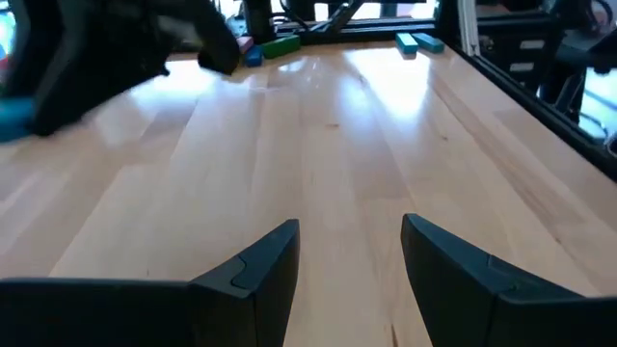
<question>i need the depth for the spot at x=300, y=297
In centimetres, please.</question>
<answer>Approximately 20.6 centimetres.</answer>
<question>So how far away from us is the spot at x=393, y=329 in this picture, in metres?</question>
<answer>That's 0.188 metres.</answer>
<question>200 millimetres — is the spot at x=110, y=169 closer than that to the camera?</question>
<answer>no</answer>
